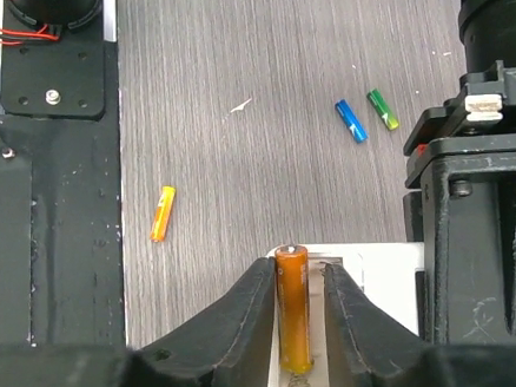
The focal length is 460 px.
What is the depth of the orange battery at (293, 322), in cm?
15.1
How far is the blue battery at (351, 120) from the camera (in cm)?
43.0
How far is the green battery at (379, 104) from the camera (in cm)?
45.0
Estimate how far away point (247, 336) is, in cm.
8.6
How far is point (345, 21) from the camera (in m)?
0.46
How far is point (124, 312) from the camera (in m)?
0.34
